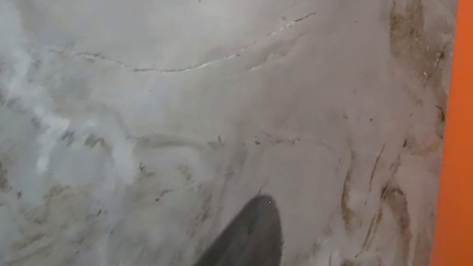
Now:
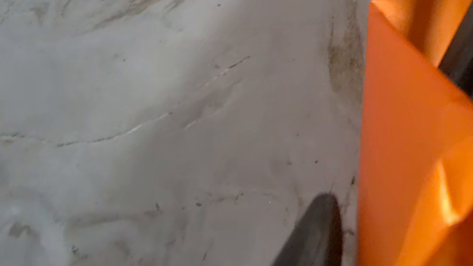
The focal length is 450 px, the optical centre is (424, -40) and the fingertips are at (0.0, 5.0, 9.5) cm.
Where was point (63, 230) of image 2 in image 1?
[132, 147]
